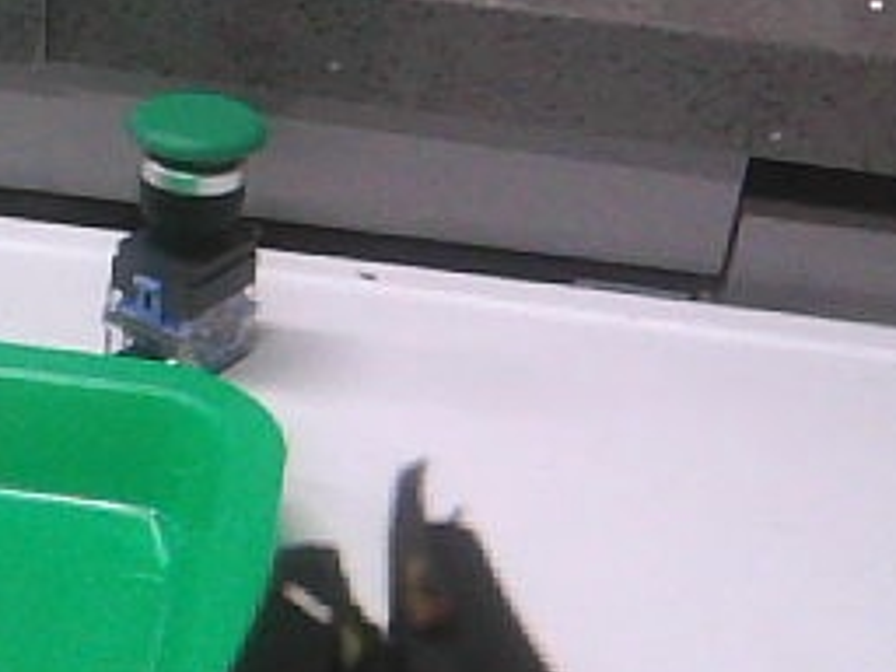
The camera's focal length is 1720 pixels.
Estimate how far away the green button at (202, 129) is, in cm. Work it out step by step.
True size: about 3.7 cm
Endpoints: (131, 129), (267, 129)
Size in pixels = 267 - 131 = 136 px
Distance = focal length * true size / size in pixels = 1720 * 3.7 / 136 = 46.8 cm
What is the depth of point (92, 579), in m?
0.401
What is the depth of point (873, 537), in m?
0.460
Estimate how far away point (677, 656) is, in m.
0.407
